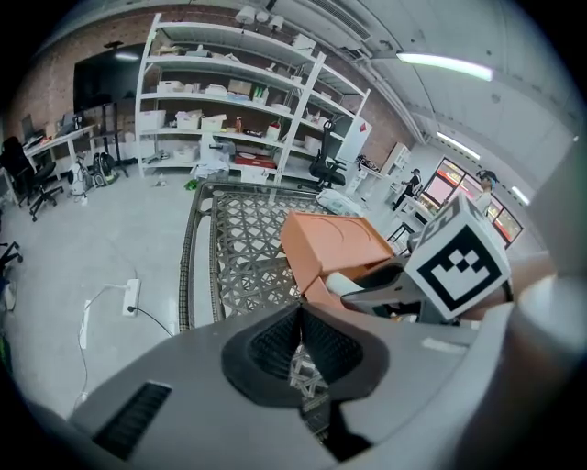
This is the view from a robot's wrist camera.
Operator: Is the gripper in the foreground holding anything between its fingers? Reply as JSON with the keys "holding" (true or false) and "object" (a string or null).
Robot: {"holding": false, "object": null}
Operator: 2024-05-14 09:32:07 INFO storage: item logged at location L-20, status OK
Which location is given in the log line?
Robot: The location given is L-20.
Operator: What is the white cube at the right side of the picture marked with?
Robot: A black and white square marker
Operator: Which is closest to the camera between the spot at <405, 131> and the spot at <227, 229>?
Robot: spot at <227, 229>
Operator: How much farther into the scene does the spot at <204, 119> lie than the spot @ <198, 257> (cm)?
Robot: 89.6
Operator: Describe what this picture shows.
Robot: A wide-angle view from a gripper shows a workshop-like room with white shelves full of items, a dark lattice-topped surface, an orange box and a white cube with a black and white marker.
